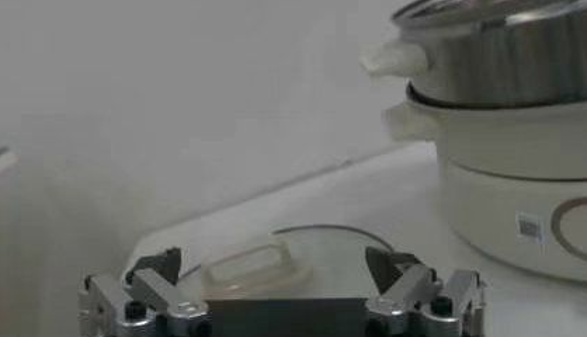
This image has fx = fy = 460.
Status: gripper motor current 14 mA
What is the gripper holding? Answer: Nothing that can be seen.
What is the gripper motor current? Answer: The gripper motor current is 14 mA.
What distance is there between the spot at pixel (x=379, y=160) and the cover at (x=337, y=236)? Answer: 20.9 cm
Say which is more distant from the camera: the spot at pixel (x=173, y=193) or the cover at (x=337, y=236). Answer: the spot at pixel (x=173, y=193)
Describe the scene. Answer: A robot gripper with two metal fingers faces a white surface beside a plain, pale wall. On the right is a cream-colored electric cooker with a metal section stacked on top. A clear lid with a pale handle appears to lie on the surface in front of the gripper.
